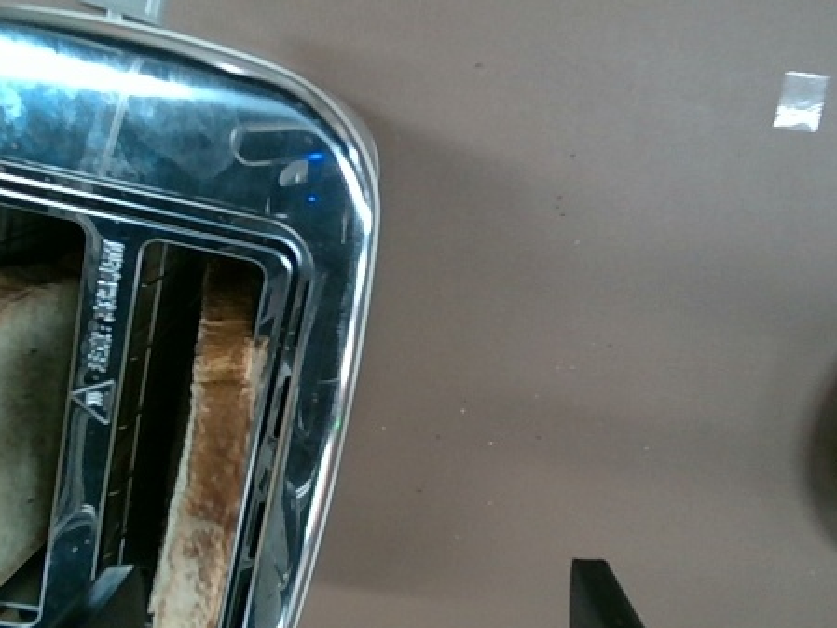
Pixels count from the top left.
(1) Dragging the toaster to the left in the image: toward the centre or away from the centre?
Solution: away from the centre
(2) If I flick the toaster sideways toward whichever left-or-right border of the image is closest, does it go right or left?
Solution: left
